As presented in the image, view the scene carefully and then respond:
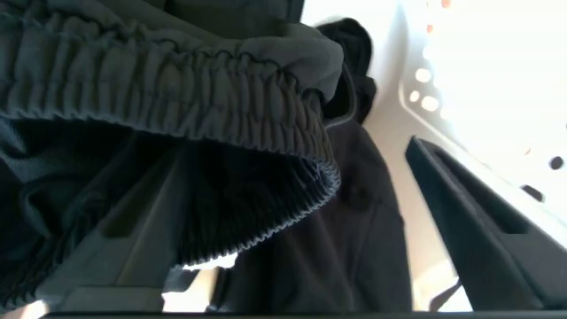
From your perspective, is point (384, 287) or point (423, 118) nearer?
point (384, 287)

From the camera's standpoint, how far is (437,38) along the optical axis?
15.23 inches

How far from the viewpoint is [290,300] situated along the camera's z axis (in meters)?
0.205

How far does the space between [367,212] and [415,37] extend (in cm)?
29.2

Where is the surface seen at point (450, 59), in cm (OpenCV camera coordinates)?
(21.8, -12.8, 37.3)

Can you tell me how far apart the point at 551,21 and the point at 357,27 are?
0.743ft

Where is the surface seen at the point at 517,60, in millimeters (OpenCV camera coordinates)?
(235, -98, 286)

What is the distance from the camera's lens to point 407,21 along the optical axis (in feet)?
1.377

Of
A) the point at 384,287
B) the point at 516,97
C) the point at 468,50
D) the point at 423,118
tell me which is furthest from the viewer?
the point at 423,118

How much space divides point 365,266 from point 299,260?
59 mm

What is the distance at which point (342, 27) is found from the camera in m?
0.420

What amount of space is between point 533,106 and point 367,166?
165 millimetres

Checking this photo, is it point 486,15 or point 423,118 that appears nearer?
point 486,15

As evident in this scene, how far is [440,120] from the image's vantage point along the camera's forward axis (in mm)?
379

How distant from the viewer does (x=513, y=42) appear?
0.287 meters

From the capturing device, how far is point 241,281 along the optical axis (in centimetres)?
22.0

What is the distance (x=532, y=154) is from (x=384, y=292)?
195 millimetres

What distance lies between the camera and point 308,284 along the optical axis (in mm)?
211

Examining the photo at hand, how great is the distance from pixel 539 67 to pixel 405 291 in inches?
9.47

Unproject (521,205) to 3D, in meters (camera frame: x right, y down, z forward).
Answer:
(0.223, 0.044, 0.268)

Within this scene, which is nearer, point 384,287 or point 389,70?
point 384,287

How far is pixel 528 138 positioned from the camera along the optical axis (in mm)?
278

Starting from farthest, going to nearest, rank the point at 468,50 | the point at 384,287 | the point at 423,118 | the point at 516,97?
the point at 423,118
the point at 468,50
the point at 516,97
the point at 384,287
